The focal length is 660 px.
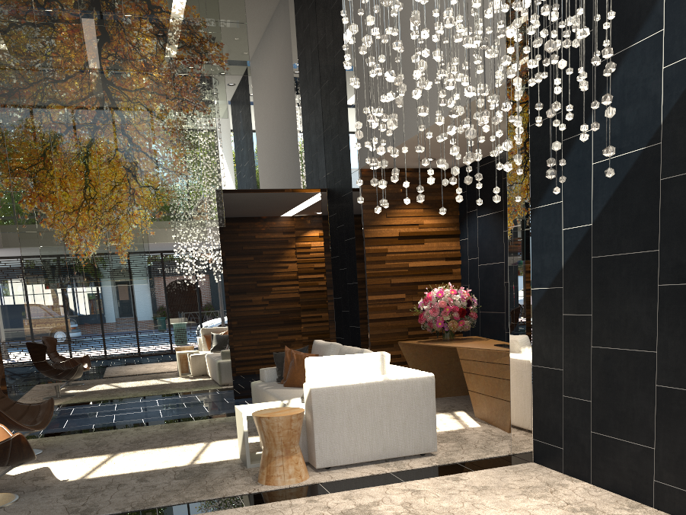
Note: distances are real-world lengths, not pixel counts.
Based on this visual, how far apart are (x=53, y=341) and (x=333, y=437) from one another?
496cm

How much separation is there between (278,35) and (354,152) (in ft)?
7.11

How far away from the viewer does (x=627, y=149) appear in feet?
13.0

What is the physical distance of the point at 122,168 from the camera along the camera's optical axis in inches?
308

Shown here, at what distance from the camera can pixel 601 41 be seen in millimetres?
4216

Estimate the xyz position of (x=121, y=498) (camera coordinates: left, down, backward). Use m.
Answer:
(1.58, 1.68, -4.42)

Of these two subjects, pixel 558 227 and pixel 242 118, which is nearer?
pixel 558 227

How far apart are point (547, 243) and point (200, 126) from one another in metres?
4.84

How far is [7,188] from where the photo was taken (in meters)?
7.45

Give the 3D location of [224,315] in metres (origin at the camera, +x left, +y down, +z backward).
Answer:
(1.61, 0.77, -8.96)

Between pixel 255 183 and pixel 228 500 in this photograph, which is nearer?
pixel 228 500

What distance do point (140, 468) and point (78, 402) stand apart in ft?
11.4

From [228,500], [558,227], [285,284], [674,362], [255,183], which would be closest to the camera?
[674,362]

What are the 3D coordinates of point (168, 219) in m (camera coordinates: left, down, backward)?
(2.03, -0.42, -7.95)

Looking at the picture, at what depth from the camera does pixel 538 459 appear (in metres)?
4.70

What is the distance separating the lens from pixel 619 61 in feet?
13.3

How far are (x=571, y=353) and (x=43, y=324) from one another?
656 cm

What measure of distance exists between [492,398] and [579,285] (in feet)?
7.24

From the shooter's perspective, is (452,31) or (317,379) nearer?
(317,379)

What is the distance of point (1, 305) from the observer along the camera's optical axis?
8.14m

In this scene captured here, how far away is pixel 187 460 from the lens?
5.45 metres

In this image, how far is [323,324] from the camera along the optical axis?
40.7ft

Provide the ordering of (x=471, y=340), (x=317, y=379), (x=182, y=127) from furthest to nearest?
1. (x=182, y=127)
2. (x=471, y=340)
3. (x=317, y=379)
